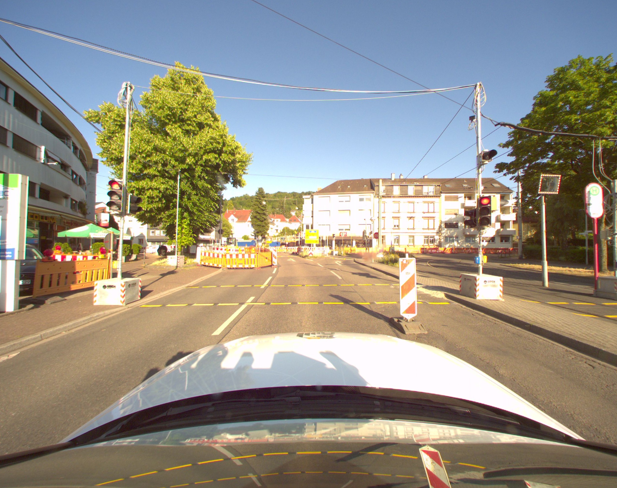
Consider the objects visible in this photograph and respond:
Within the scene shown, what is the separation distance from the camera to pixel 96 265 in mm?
8065

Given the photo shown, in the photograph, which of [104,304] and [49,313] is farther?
[104,304]

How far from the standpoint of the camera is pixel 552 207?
23.3 meters

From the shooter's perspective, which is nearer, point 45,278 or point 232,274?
point 45,278

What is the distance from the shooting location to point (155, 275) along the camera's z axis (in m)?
12.1

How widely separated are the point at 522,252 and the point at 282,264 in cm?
2595

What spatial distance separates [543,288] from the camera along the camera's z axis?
8.74 m

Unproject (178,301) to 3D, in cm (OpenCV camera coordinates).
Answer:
(-364, 159, 661)

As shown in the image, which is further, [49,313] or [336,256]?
[336,256]

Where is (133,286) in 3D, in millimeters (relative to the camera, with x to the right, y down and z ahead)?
(-4852, 1175, 6577)

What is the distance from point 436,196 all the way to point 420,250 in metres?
13.5

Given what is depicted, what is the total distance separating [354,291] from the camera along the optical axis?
765cm

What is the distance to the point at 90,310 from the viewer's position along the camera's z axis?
565cm

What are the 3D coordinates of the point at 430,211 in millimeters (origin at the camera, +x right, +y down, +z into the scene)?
(24341, -6333, 46341)

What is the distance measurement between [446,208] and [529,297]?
45398 mm

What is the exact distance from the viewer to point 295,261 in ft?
70.2

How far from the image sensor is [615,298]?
6.87 metres

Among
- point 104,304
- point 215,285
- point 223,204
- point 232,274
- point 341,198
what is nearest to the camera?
point 104,304

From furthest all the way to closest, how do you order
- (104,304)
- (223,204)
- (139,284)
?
(223,204) → (139,284) → (104,304)

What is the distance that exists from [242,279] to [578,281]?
51.1 feet

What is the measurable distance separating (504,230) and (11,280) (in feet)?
195

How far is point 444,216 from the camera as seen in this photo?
46.3m

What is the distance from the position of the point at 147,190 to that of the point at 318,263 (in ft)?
41.2
